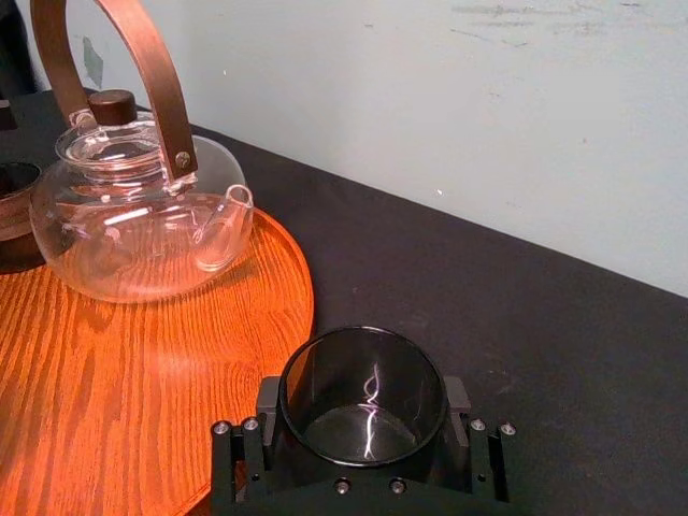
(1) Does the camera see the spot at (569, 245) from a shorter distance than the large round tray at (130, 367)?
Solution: No.
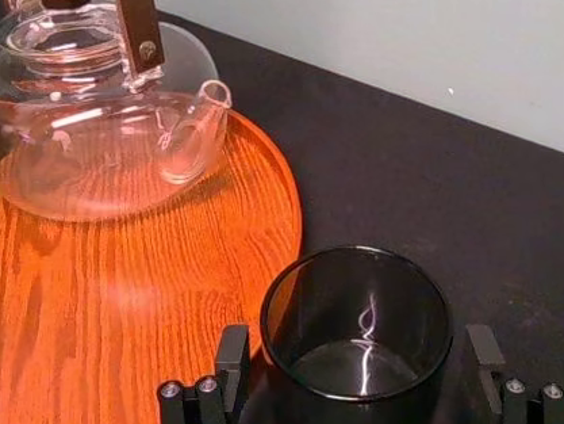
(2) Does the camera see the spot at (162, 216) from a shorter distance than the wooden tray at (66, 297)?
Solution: No.
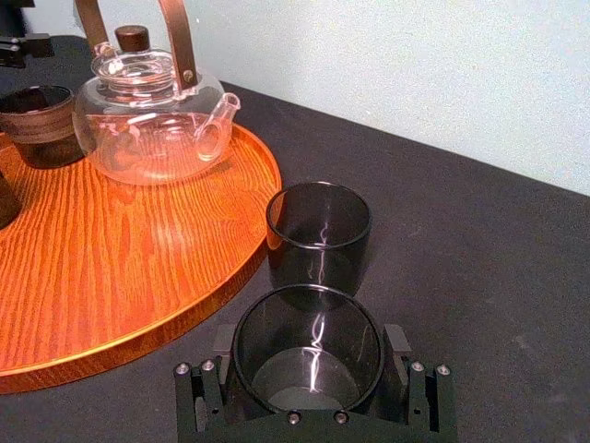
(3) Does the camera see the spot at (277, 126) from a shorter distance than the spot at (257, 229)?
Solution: No.
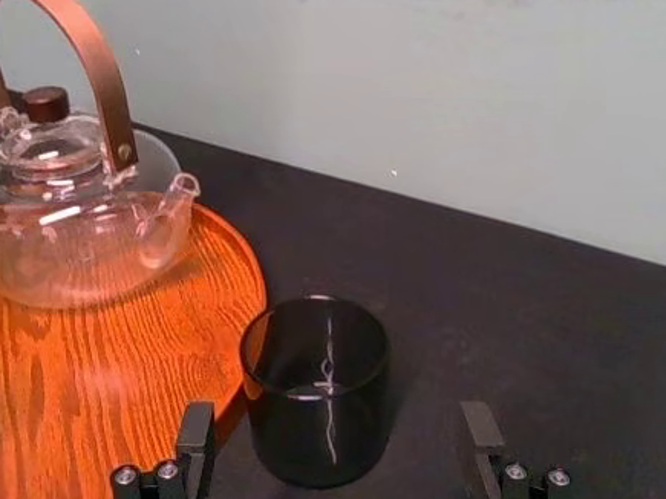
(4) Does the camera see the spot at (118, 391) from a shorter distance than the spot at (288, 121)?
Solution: Yes.
